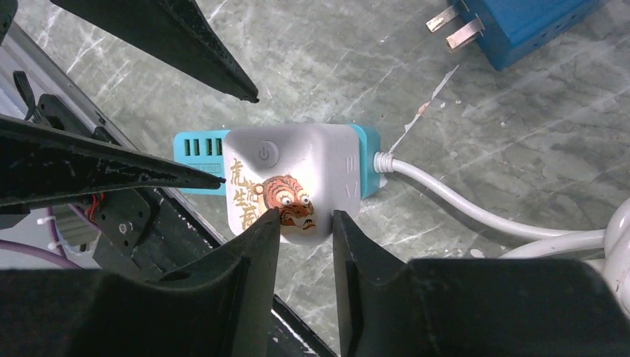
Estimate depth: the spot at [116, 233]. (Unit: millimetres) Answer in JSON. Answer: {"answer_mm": 328}
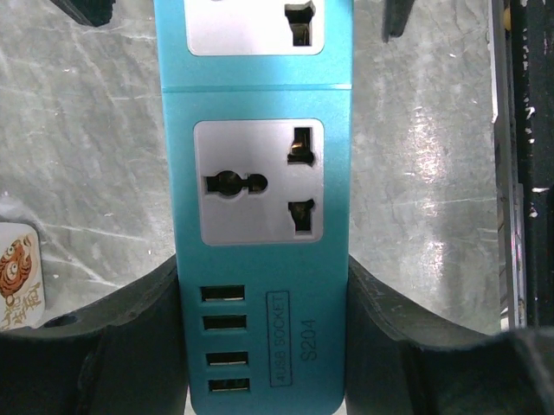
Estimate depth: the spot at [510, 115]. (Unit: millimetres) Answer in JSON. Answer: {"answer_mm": 181}
